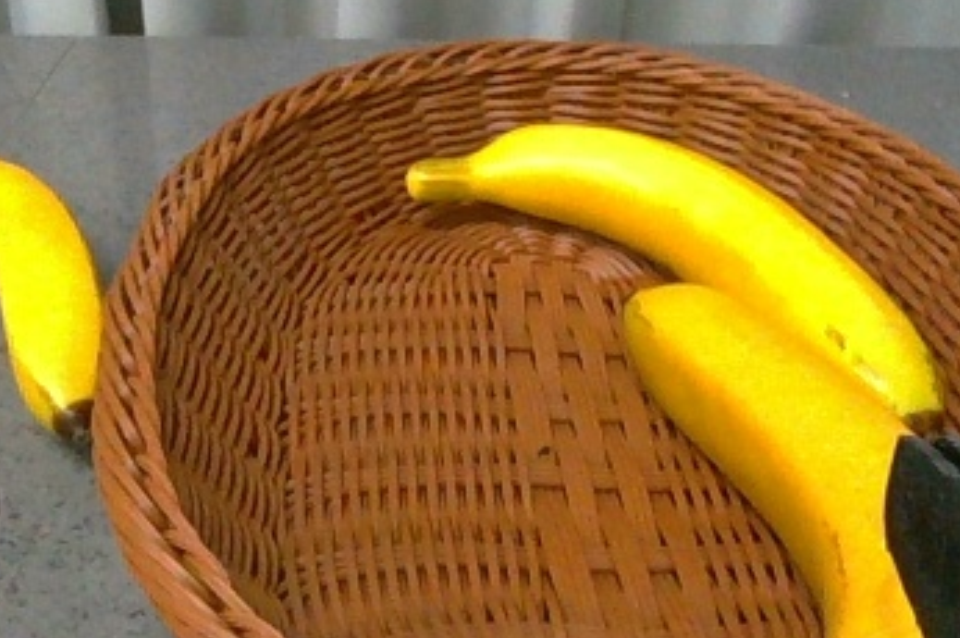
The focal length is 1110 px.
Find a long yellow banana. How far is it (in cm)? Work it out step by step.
Location: (658, 195)
Edges: (487, 144), (920, 339)
Apparent size = √((920 − 487)² + (339 − 144)²) = 475 px
True size ≈ 16.1 cm
Depth = focal length × true size ÷ apparent size = 1110 × 16.1 ÷ 475 = 37.6 cm
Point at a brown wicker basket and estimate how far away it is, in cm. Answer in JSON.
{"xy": [406, 506], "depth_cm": 30.0}
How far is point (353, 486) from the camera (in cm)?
30.6
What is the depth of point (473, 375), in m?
0.35
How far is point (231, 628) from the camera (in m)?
0.20
